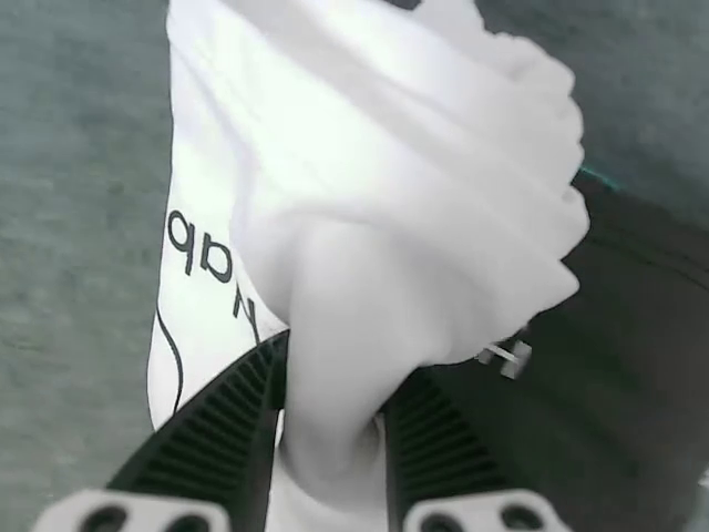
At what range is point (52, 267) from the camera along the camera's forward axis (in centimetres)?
23.9

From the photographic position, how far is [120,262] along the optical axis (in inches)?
9.43

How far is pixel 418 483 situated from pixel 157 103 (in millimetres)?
207

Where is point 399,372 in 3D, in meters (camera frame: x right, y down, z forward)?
(0.011, 0.026, 0.119)

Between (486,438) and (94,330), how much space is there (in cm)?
21.3

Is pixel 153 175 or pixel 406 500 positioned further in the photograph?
pixel 153 175

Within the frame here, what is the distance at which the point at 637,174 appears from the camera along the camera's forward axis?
241 millimetres

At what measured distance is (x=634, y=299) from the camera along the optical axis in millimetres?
195

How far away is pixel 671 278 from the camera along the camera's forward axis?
19.1 cm

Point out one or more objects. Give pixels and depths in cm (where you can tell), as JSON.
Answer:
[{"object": "white shirt", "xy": [366, 217]}, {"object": "dark shirt", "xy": [620, 367], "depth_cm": 19.9}]

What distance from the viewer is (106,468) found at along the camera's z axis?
0.838 feet

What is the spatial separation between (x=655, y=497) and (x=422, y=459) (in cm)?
16.7

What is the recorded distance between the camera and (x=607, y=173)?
239 mm

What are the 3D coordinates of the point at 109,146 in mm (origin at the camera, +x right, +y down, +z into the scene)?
(-111, -53, 232)

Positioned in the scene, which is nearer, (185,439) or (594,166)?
(185,439)

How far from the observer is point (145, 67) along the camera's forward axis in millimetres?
227

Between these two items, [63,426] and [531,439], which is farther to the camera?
[63,426]

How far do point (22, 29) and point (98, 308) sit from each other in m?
0.13
